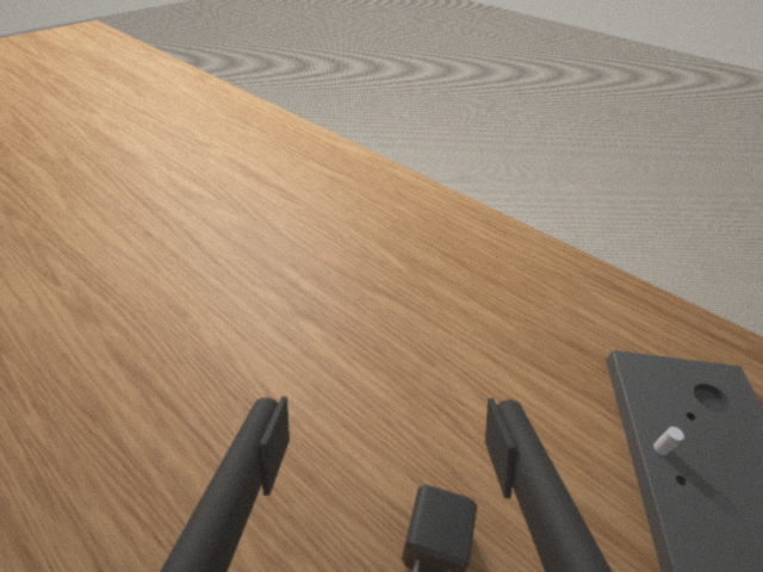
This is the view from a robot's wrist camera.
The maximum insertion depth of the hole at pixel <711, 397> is 5 millimetres.
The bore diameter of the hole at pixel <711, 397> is 18 millimetres.
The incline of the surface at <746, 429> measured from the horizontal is 0°.
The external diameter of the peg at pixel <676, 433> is 7 millimetres.
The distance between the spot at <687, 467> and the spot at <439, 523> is 130 millimetres.
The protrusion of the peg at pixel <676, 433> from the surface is 15 millimetres.
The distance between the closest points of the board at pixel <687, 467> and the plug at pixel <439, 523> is 83 millimetres.
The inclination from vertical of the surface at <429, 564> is 0°.
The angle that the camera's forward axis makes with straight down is 46°.
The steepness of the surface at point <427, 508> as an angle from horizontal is 3°.
